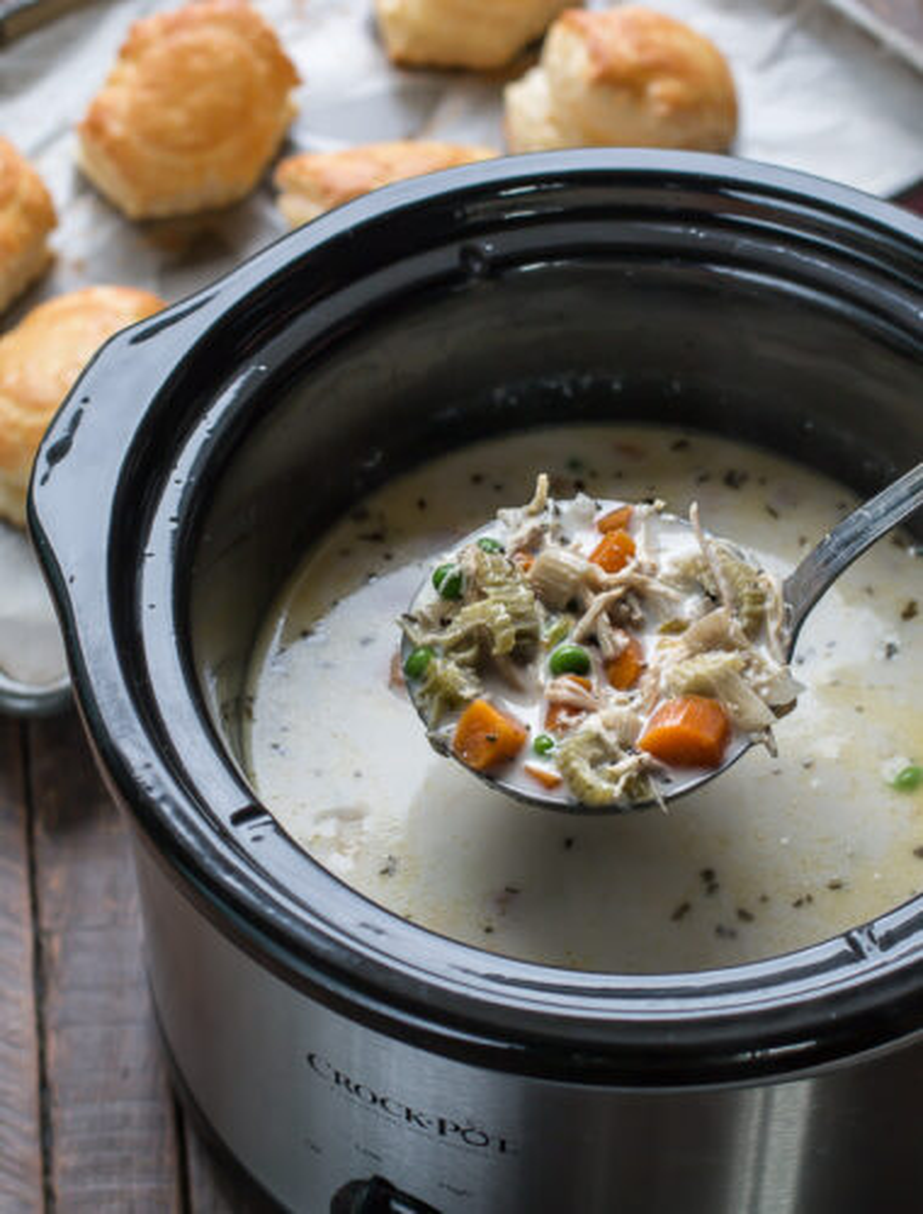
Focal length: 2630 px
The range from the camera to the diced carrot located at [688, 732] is 57.9 centimetres.
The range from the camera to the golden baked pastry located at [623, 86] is 85.0 centimetres.
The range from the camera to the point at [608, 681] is 59.4 centimetres.
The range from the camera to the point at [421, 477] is 69.0 centimetres.
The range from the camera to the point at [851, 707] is 63.1 centimetres.
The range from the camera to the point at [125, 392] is 56.6 centimetres.
